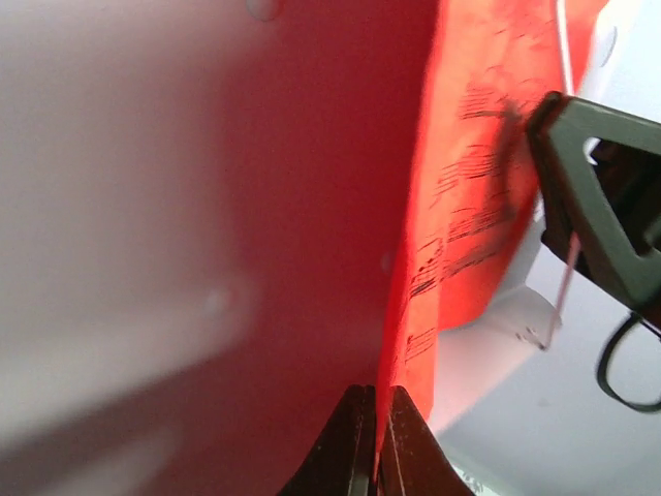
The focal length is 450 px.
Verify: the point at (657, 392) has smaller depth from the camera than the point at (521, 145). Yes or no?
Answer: No
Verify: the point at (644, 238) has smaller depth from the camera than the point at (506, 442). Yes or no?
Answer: Yes
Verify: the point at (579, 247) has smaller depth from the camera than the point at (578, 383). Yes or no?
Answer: Yes
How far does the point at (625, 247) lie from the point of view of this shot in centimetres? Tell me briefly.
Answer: The range from the camera to the point at (625, 247) is 14.6 cm.
